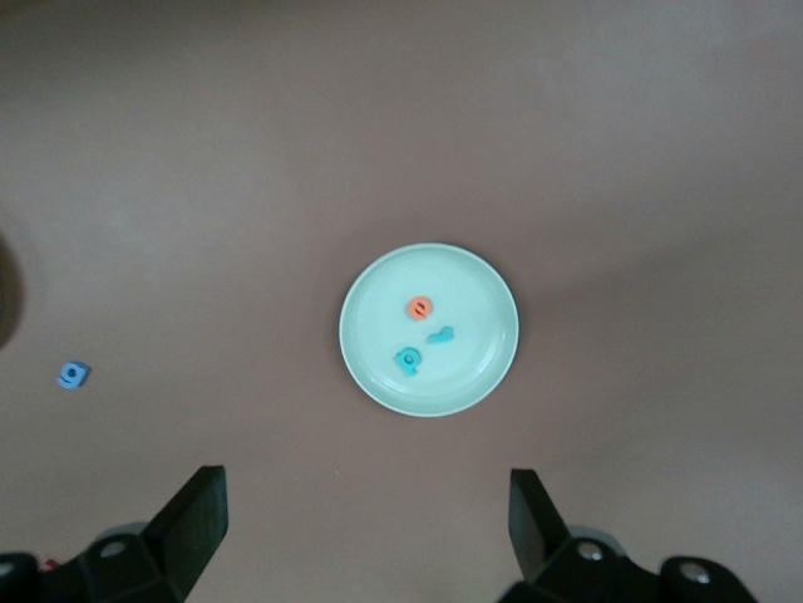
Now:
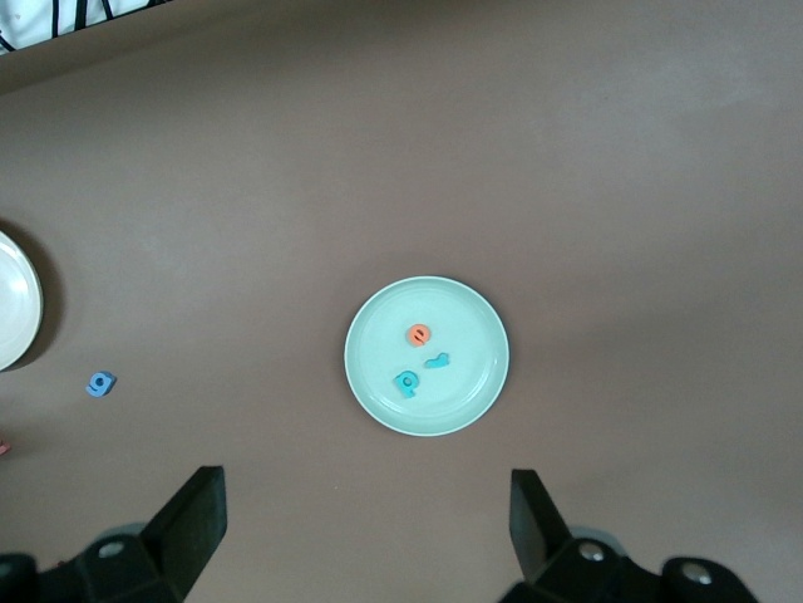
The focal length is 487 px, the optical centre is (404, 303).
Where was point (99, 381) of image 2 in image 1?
[72, 372]
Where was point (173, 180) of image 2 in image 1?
[135, 144]
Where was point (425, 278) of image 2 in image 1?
[425, 246]
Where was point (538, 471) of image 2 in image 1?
[551, 446]
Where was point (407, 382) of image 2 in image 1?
[408, 360]
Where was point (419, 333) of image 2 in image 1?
[420, 306]
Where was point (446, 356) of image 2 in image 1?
[450, 329]
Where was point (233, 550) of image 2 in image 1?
[232, 541]
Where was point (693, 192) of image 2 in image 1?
[719, 139]
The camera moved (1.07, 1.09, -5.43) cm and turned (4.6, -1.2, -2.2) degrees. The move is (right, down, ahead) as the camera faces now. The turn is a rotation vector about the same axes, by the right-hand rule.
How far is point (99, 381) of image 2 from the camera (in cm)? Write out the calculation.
Same point in image 1: (72, 372)
Lens distortion: small
Corrected for the turn = (72, 372) rotated by (-4.6, 1.2, 2.2) degrees = (79, 398)
Disparity in x = 79 - 99 = -20 px
Pixels from centre = 79 - 404 = -325 px
Depth = (focal length × move right - pixels from centre × move ahead) / disparity = (487 × 1.07 - (-325) × (-5.43)) / (-20) = (521.09 - 1764.75) / (-20) = -1243.66 / (-20) = 62.2 cm
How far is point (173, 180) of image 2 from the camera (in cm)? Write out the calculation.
Same point in image 1: (135, 144)
Lens distortion: small
Corrected for the turn = (135, 144) rotated by (-4.6, 1.2, 2.2) degrees = (159, 178)
Disparity in x = 159 - 173 = -14 px
Pixels from centre = 159 - 404 = -245 px
Depth = (focal length × move right - pixels from centre × move ahead) / disparity = (487 × 1.07 - (-245) × (-5.43)) / (-14) = (521.09 - 1330.35) / (-14) = -809.26 / (-14) = 57.8 cm
